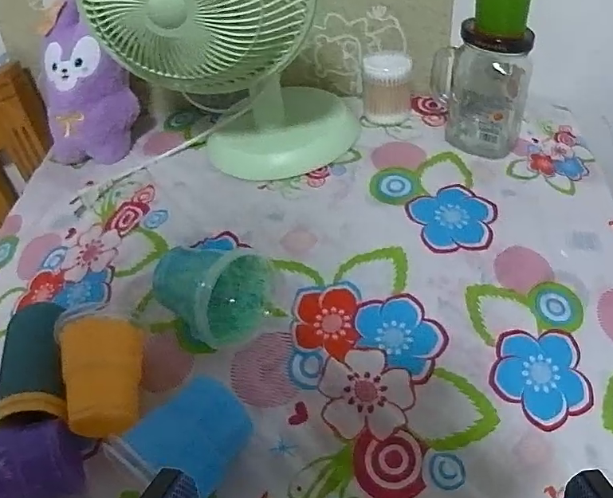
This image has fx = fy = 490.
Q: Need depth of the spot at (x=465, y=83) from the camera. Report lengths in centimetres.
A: Approximately 45.7 cm.
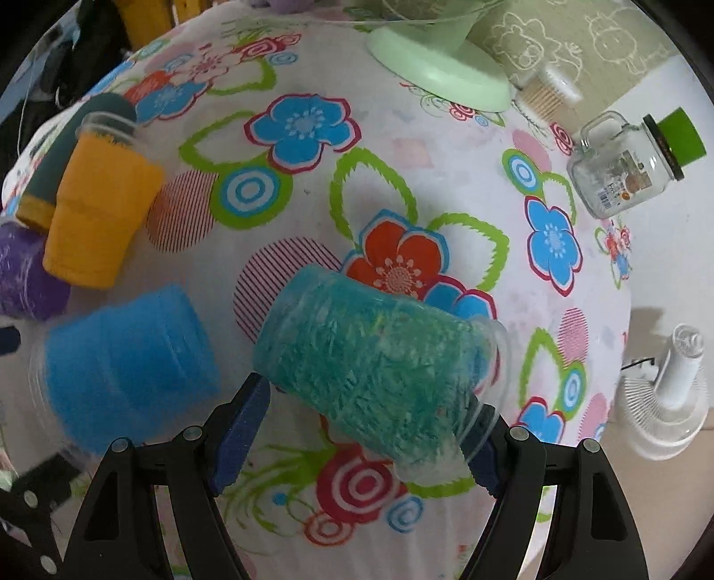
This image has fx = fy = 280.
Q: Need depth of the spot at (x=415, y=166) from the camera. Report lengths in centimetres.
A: Approximately 17.0 cm.
